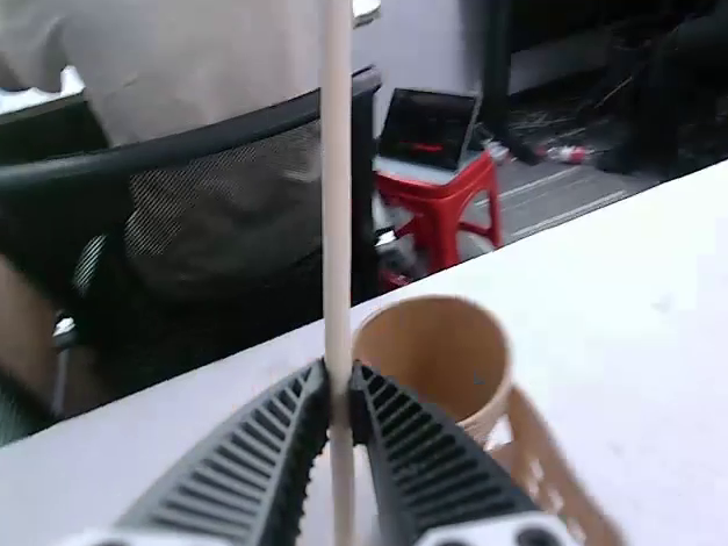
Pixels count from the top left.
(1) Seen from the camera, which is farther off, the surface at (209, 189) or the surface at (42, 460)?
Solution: the surface at (209, 189)
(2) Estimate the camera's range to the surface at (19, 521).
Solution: 0.388m
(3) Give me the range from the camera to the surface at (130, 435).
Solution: 0.430m
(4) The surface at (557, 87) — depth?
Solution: 2.317m
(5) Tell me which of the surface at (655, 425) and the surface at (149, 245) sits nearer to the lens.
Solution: the surface at (655, 425)
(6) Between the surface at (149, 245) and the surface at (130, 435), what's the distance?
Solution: 0.265m
